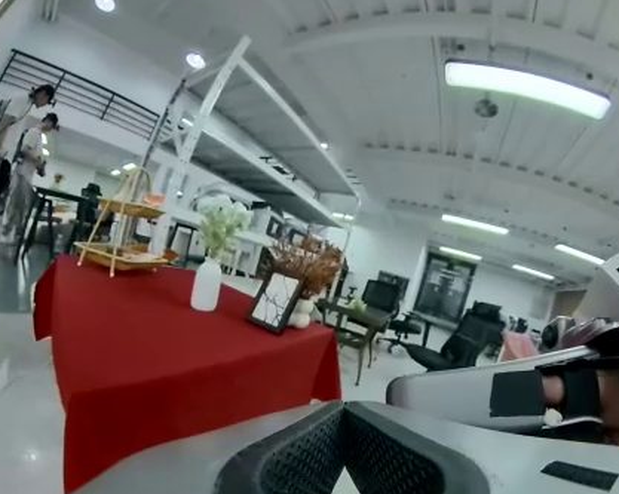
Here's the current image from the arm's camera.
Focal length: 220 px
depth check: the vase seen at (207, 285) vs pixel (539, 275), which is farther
pixel (539, 275)
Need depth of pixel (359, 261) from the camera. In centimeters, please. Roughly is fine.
446 centimeters
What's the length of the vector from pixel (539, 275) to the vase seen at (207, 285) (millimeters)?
5777 millimeters
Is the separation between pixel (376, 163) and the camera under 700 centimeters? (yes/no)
yes
